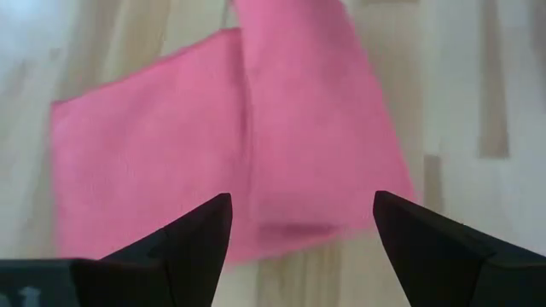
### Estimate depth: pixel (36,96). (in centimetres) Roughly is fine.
22 cm.

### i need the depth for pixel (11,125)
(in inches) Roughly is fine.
9 in.

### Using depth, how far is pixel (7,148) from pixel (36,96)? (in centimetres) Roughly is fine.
5 cm.

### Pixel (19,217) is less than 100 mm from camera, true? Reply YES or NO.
NO.

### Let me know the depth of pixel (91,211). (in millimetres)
188 mm.

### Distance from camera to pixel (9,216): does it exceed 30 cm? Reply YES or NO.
NO.

